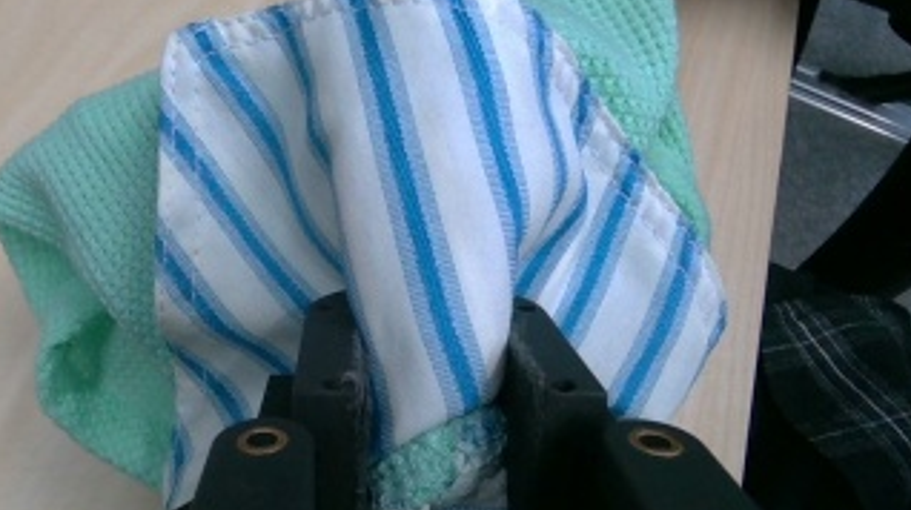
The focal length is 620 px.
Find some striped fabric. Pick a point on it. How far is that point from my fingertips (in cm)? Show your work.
Where the fingertips would meet: at (419, 345), depth ≈ 11.4 cm
Striped fabric: at (402, 167), depth ≈ 8.7 cm
Forward = object depth - fingertip depth = 8.7 - 11.4 = -2.7 cm
Right of the fingertips ≈ -0.5 cm
Down from the fingertips ≈ -2.6 cm
Straight-line distance = sqrt(forward^2 + right^2 + down^2) = sqrt((-2.7)^2 + (-0.5)^2 + (-2.6)^2) = 3.8 cm
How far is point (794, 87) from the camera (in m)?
1.237
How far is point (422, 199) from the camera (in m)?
0.086
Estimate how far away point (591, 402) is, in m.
0.074
